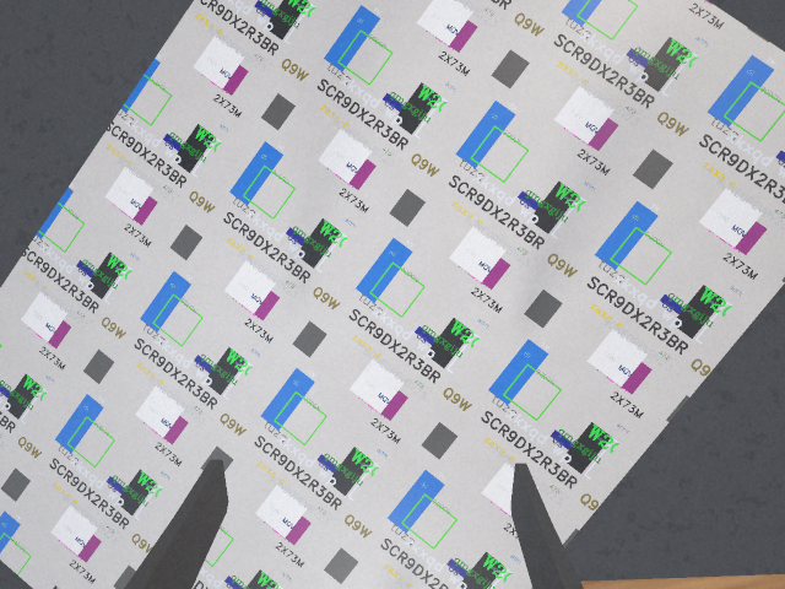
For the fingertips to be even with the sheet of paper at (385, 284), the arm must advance 0.055 meters.
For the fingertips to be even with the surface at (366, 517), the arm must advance 0.032 meters.
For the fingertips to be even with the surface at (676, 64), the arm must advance 0.069 meters.
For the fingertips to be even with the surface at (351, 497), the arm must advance 0.034 meters.
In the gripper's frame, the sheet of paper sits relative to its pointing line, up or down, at 0.033 meters up.
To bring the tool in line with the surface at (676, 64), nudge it right.
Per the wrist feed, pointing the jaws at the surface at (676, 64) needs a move up.
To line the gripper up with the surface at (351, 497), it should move 0.009 meters to the left and 0.036 meters down.
